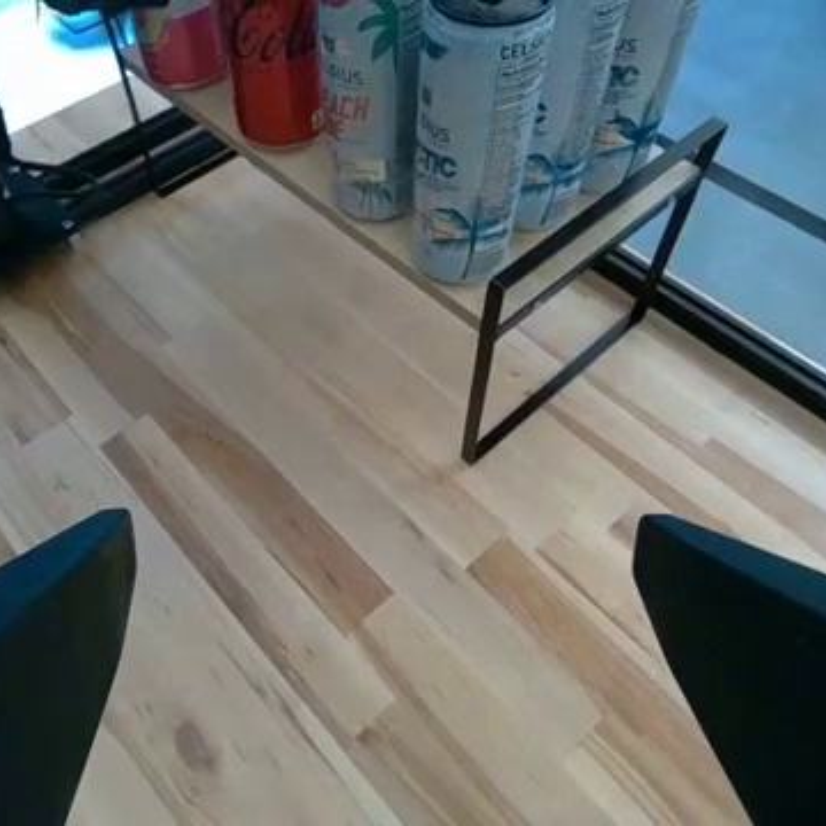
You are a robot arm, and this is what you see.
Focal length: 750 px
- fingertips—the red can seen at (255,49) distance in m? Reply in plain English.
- Measured at the fingertips, my distance to the red can seen at (255,49) is 0.418 metres.
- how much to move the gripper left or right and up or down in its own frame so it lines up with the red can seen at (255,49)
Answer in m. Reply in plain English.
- In the end effector's frame, pointing the fingers straight at the red can seen at (255,49) calls for a shift of 0.059 metres to the left and 0.104 metres up.
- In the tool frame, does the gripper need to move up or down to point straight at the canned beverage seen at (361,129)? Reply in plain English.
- In gripper coordinates, the vertical direction toward the canned beverage seen at (361,129) is up.
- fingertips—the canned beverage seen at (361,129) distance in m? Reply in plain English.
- Measured at the fingertips, my distance to the canned beverage seen at (361,129) is 0.347 metres.
